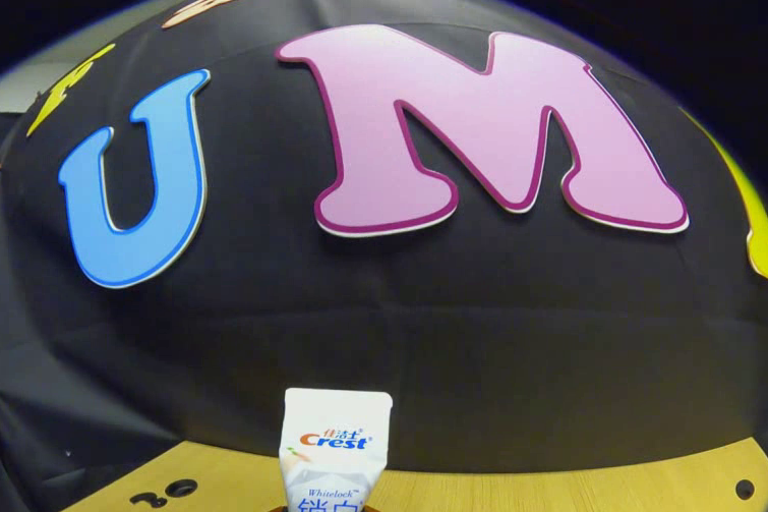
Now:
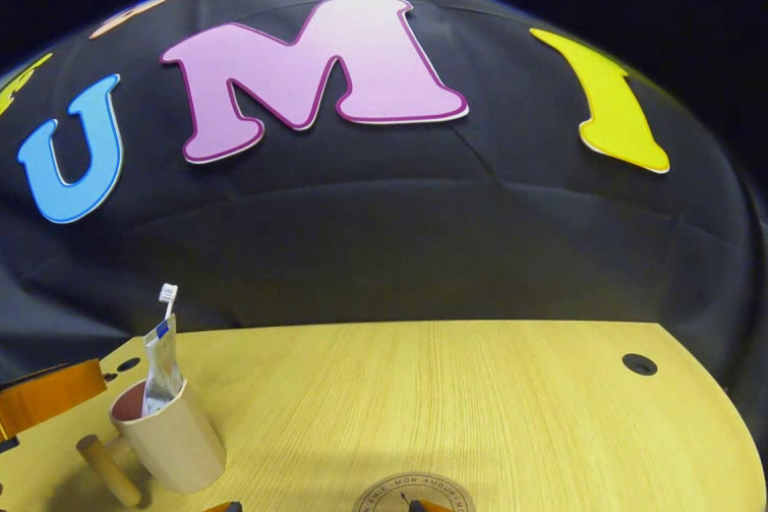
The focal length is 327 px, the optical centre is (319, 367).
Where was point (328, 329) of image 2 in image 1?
[465, 483]
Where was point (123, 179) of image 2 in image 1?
[201, 238]
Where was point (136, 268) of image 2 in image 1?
[207, 371]
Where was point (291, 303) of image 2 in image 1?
[425, 451]
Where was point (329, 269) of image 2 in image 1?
[495, 418]
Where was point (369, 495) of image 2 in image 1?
out of view
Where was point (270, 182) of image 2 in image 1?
[452, 289]
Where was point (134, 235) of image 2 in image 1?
[210, 327]
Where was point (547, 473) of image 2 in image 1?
out of view
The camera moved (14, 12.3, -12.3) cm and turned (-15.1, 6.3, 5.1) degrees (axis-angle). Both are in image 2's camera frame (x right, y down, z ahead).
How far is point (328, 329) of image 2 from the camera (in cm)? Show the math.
Same point in image 1: (465, 483)
Lens distortion: too large to triangulate
Depth: about 54.1 cm
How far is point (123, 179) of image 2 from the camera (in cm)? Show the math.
Same point in image 1: (201, 238)
Lens distortion: too large to triangulate
Depth: about 36.4 cm
